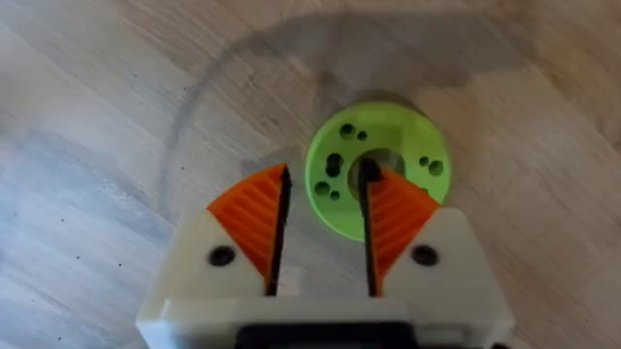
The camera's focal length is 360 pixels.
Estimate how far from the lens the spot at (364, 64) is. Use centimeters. Approximately 22 centimeters.
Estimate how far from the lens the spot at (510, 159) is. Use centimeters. Approximately 24 centimeters.
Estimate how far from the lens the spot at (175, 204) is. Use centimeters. Approximately 24 centimeters.
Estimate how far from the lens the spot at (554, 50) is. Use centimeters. Approximately 22 centimeters.
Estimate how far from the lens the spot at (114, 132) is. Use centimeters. Approximately 23 centimeters.
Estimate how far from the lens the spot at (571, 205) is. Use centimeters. Approximately 25 centimeters.
